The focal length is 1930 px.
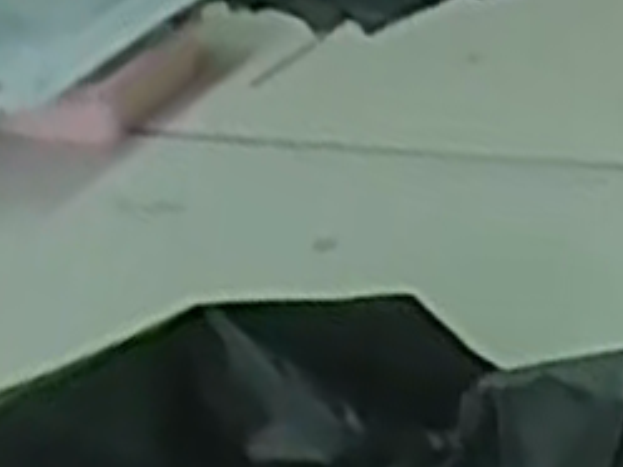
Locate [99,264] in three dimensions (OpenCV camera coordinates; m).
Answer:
(-0.122, 0.018, 1.135)

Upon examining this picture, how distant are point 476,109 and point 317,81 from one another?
0.11m

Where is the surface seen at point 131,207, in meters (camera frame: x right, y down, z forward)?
(-0.102, -0.015, 1.123)

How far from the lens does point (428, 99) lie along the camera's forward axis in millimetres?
1158

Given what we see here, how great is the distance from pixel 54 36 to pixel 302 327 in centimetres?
62.8

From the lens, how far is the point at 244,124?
1171mm

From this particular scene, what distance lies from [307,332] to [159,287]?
13.05 inches

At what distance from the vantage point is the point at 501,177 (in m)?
1.10

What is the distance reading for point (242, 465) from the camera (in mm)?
786

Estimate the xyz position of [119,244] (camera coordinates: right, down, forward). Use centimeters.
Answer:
(-11.0, 0.6, 112.9)

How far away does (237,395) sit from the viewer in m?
0.79

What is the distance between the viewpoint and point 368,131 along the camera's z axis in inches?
45.76

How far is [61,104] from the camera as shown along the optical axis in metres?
1.14

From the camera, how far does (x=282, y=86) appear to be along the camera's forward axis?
3.858 feet

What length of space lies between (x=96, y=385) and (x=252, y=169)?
1.309 ft

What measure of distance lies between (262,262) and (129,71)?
0.14 m

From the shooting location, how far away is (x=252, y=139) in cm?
117.1

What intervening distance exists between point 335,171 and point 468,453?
1.310 ft
